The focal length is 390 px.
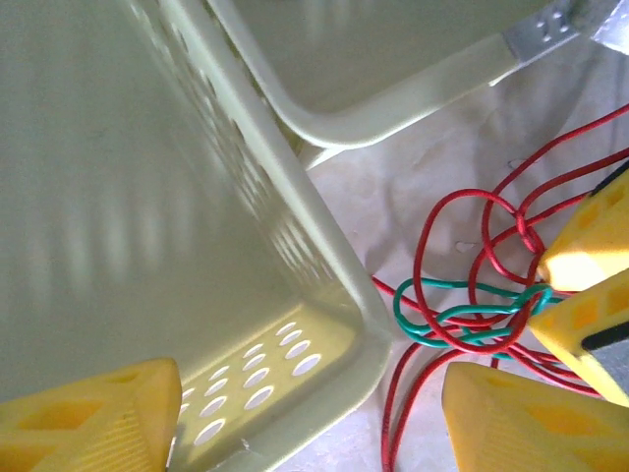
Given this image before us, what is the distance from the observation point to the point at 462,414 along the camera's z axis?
84 millimetres

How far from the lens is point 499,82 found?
194 mm

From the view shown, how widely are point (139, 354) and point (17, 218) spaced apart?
0.074 meters

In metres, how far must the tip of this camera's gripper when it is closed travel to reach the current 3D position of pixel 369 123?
0.064

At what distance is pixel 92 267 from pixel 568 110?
0.789 feet

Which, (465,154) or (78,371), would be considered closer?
(78,371)

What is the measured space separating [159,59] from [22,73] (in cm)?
5.6

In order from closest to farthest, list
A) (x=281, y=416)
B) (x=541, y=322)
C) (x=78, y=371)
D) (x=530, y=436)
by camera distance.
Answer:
(x=530, y=436) < (x=281, y=416) < (x=541, y=322) < (x=78, y=371)

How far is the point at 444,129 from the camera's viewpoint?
18.8 centimetres

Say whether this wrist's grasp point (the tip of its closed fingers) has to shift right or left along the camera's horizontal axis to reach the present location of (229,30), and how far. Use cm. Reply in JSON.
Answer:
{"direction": "left", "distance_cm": 1.9}

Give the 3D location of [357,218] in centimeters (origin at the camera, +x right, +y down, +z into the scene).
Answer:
(2.3, -0.9, 17.8)

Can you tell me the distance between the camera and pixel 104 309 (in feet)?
0.517

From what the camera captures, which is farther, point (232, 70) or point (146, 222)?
point (146, 222)

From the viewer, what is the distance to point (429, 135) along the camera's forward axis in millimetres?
187

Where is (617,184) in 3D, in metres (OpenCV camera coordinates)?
(0.113, -0.020, 0.140)

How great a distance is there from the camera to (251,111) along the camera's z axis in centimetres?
8.6

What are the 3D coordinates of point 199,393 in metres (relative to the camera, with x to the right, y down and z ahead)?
(-0.039, 0.056, 0.139)

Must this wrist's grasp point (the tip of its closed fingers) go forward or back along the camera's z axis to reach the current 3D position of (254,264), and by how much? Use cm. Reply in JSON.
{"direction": "forward", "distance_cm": 7.4}

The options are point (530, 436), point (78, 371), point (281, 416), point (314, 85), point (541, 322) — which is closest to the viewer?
point (530, 436)

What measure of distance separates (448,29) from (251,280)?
0.509 ft

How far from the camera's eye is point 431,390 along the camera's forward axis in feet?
0.577

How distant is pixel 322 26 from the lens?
180 mm

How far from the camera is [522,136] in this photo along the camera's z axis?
19.3 cm

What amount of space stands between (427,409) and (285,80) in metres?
0.163

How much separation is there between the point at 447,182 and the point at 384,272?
5.4 cm

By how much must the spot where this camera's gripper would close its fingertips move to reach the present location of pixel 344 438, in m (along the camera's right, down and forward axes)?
(0.015, 0.053, 0.075)
